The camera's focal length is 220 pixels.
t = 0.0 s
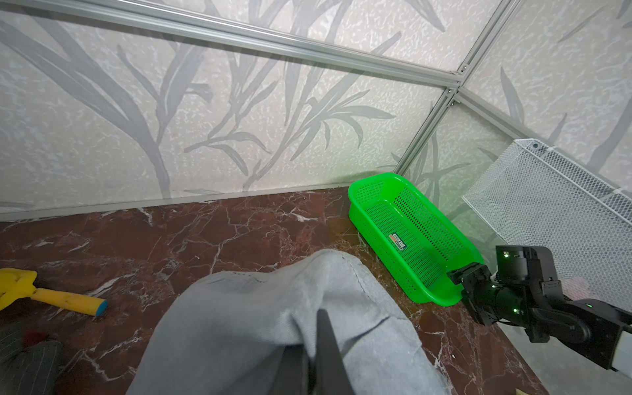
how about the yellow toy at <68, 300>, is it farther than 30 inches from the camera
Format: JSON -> {"result": false}
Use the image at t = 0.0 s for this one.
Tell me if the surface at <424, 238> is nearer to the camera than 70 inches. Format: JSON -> {"result": true}
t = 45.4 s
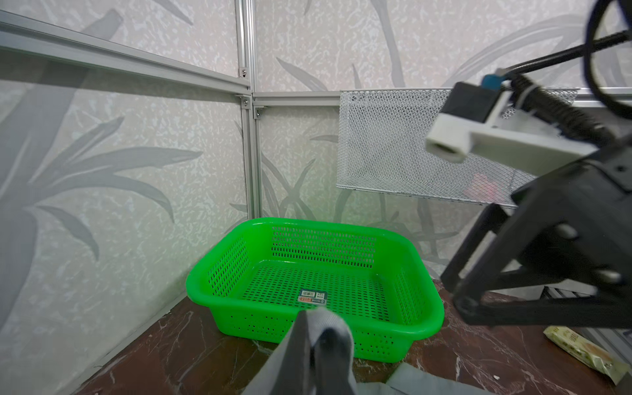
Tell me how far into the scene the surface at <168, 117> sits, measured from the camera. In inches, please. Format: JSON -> {"result_in": 15.8}
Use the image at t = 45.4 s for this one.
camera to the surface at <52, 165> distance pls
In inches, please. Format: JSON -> {"result_in": 10.6}
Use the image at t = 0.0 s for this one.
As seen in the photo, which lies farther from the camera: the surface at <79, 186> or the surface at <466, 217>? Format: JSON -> {"result": "surface at <466, 217>"}
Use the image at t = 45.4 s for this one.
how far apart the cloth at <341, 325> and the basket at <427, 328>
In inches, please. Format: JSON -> {"result_in": 9.8}
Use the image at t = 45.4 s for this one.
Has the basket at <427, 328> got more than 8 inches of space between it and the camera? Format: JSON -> {"result": true}
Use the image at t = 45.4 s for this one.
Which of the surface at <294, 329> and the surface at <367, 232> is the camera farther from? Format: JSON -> {"result": "surface at <367, 232>"}
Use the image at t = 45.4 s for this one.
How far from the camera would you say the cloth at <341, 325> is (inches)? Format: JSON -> {"result_in": 3.2}
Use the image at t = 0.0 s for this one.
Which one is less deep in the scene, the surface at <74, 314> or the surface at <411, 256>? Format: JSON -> {"result": "surface at <74, 314>"}
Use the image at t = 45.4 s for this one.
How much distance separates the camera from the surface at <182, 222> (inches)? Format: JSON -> {"result_in": 17.9}
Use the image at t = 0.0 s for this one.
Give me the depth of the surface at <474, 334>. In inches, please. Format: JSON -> {"result_in": 22.2}
